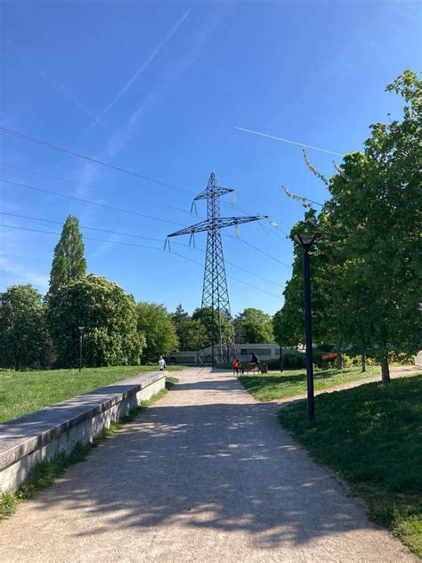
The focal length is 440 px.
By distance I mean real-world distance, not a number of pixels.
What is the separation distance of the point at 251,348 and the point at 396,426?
6686 centimetres

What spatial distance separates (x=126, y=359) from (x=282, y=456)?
130ft

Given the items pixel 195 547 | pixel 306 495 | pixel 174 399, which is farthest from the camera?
pixel 174 399

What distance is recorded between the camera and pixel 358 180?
8867mm

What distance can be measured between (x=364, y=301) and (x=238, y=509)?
7.08m

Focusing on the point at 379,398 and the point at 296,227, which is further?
the point at 296,227

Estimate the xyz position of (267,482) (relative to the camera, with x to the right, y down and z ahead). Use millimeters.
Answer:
(705, 2505, 5430)

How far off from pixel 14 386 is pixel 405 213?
1370cm

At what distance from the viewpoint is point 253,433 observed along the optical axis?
898 centimetres

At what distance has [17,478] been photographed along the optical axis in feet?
16.1

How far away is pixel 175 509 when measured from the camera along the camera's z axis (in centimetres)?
448

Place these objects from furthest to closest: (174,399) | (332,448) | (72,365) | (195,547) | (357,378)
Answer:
1. (72,365)
2. (357,378)
3. (174,399)
4. (332,448)
5. (195,547)

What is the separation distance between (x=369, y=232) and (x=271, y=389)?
10955mm

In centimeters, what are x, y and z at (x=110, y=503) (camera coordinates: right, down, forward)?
(-108, 240, 471)

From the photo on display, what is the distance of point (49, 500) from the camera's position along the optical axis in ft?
16.0

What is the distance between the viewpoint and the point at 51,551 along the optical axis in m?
3.59

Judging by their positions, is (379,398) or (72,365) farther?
(72,365)

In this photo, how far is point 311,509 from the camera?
14.5 feet

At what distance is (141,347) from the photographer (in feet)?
158

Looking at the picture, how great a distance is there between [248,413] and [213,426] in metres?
2.25

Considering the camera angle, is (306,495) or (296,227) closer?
(306,495)

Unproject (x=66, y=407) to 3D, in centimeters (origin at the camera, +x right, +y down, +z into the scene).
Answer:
(-274, 239, 826)

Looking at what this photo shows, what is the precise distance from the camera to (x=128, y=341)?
4544 cm
